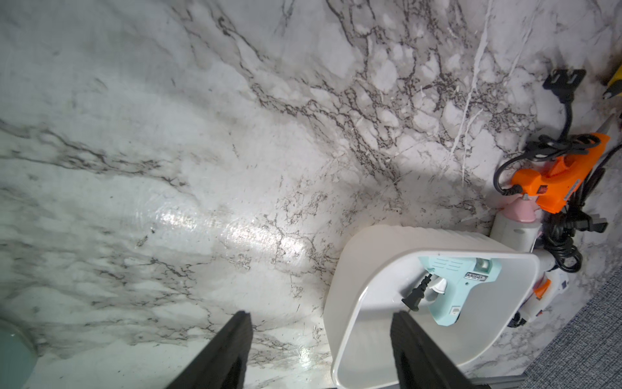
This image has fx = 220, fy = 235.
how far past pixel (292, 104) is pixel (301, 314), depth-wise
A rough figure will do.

0.09 m

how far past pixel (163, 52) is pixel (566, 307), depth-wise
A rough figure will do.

0.39 m

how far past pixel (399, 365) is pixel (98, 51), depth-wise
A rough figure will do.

0.03 m

